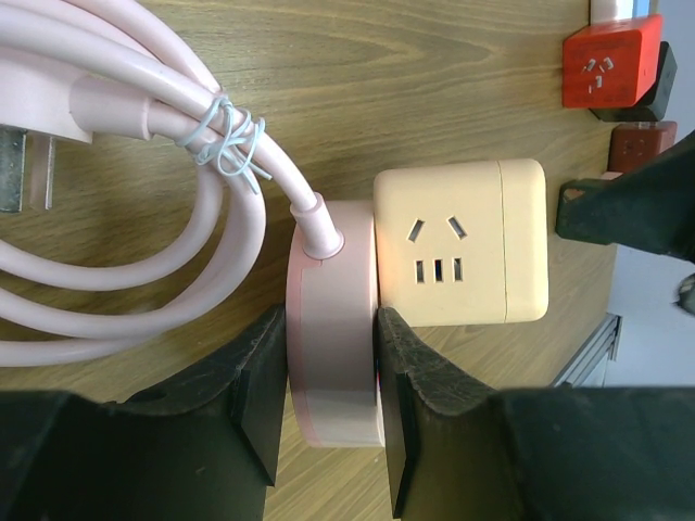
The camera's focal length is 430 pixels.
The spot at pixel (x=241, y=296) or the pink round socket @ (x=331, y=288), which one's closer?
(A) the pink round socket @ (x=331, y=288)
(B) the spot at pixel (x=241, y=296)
(A) the pink round socket @ (x=331, y=288)
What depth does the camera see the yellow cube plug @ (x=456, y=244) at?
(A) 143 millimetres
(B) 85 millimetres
(A) 143 millimetres
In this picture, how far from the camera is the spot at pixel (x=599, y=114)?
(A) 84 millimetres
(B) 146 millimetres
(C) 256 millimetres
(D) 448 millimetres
(D) 448 millimetres
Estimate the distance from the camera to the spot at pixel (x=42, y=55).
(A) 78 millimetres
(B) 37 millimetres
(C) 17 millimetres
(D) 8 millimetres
(A) 78 millimetres
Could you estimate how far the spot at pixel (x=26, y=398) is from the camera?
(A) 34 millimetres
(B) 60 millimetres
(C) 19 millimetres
(A) 34 millimetres
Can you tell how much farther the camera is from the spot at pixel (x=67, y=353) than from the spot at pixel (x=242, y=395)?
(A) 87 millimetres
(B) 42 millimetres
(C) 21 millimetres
(B) 42 millimetres
